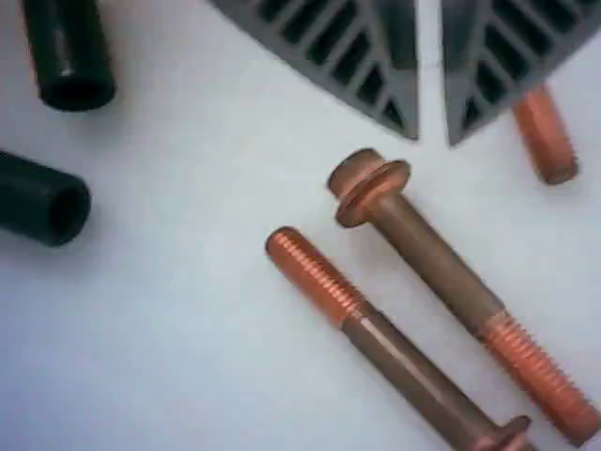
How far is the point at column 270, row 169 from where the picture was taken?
Its depth is about 207 mm.
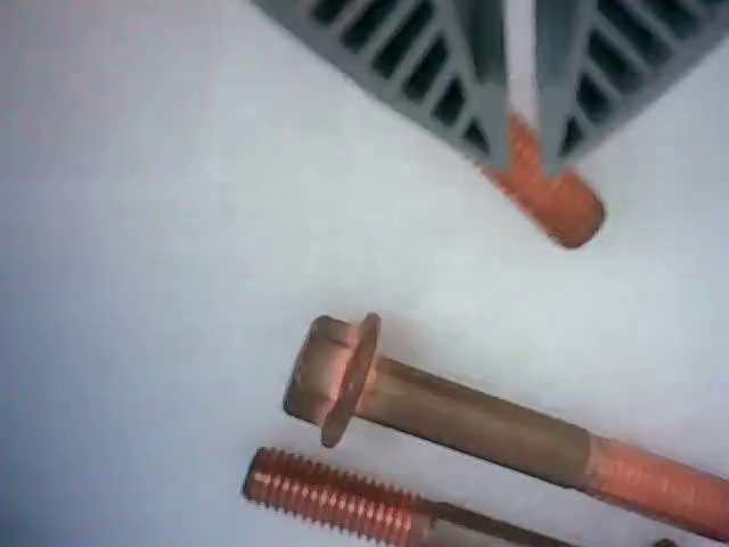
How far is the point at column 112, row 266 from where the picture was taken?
Its depth is about 180 mm.
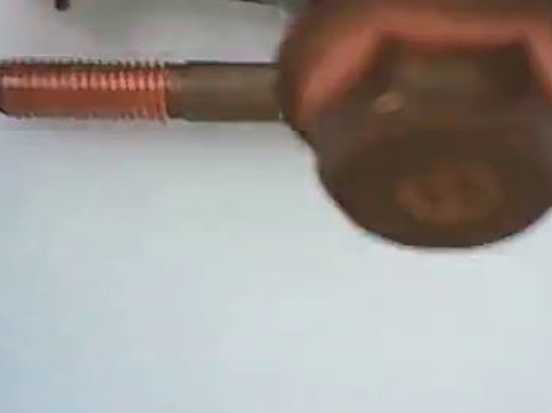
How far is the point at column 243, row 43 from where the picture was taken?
Its depth is about 253 mm.
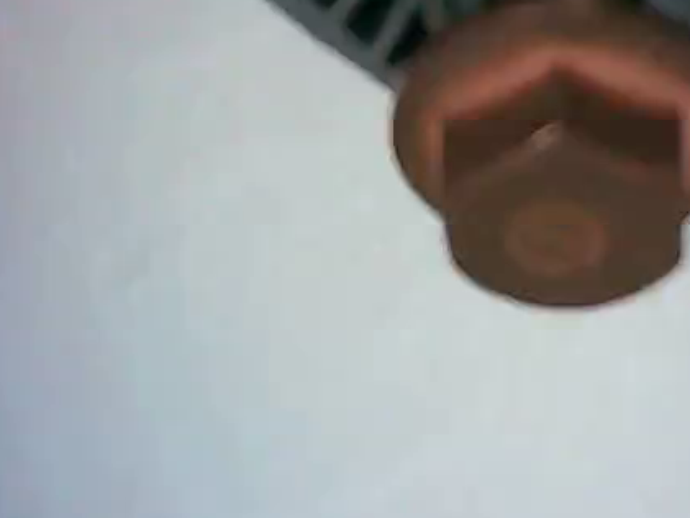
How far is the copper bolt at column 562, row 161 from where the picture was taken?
Its depth is about 60 mm.
